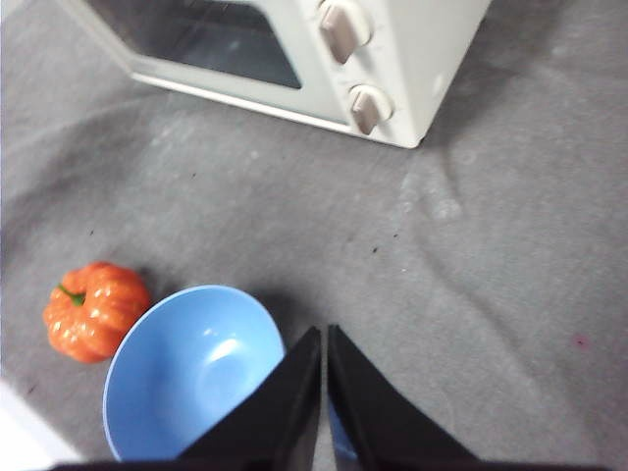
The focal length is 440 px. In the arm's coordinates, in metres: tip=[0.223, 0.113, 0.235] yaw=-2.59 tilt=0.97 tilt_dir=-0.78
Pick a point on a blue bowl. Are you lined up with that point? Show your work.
Blue bowl: at (201, 350)
Going straight down, the gripper lands at: (420, 442)
Offset right in the image ≈ -0.166 m
Offset up in the image ≈ 0.069 m
Image right, in the arm's axes = (cos(yaw), sin(yaw)) = (cos(-2.59), sin(-2.59)) = (-0.852, -0.524)
Image up, in the arm's axes = (-sin(yaw), cos(yaw)) = (0.524, -0.852)
Move = offset right · image right + offset up · image up = -0.166 · (-0.852, -0.524) + 0.069 · (0.524, -0.852) = (0.178, 0.028) m
Target = tip + move = (0.223, 0.113) + (0.178, 0.028) = (0.401, 0.141) m
Distance to move = √(0.178² + 0.028²) = 0.180 m
Lined up (within 0.02 m)? 0.180 ≥ 0.02, so no
